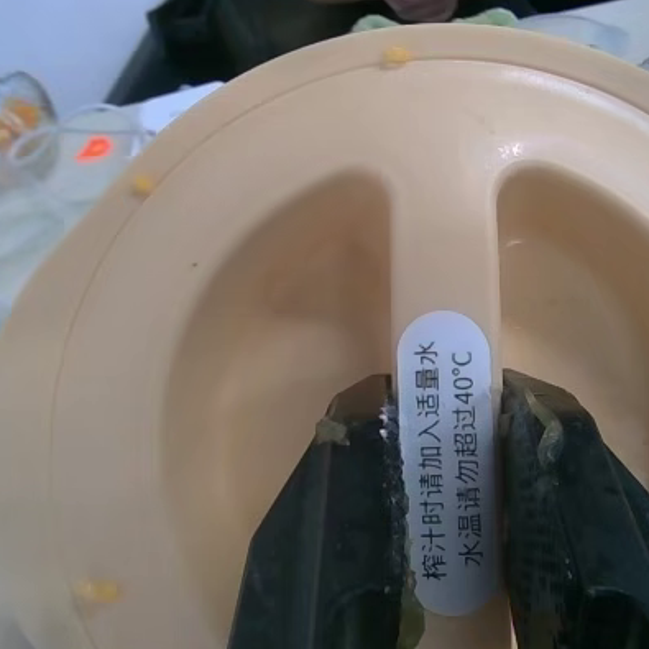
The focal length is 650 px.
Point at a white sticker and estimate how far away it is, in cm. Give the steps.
Position in the image: (447, 414)
Endpoints: (441, 311), (455, 614)
Span in the image = √((455 − 441)² + (614 − 311)²) = 303 px
Actual span ≈ 4.1 cm
Depth = focal length × actual span / span in the image = 650 × 4.1 / 303 = 8.8 cm
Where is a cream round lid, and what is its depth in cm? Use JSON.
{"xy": [513, 179], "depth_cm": 10.5}
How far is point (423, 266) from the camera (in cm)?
9.6
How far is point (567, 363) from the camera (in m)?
0.118
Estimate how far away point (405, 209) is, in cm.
10.0
